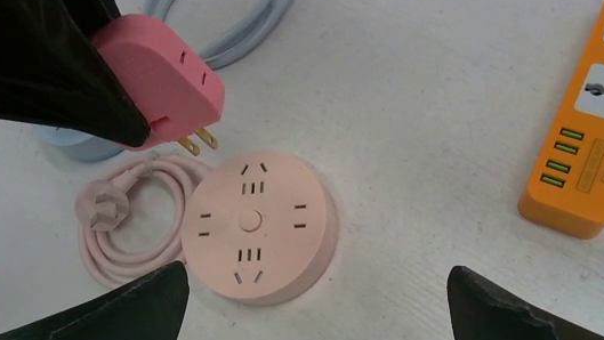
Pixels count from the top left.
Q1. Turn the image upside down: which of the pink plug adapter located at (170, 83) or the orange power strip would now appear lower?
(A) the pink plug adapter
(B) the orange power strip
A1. (A)

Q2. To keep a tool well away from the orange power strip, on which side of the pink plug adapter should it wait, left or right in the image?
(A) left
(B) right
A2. (A)

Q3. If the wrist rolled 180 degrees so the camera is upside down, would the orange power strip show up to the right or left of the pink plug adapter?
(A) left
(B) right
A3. (A)

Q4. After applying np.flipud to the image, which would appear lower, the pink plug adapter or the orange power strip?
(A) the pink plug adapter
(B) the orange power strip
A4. (A)

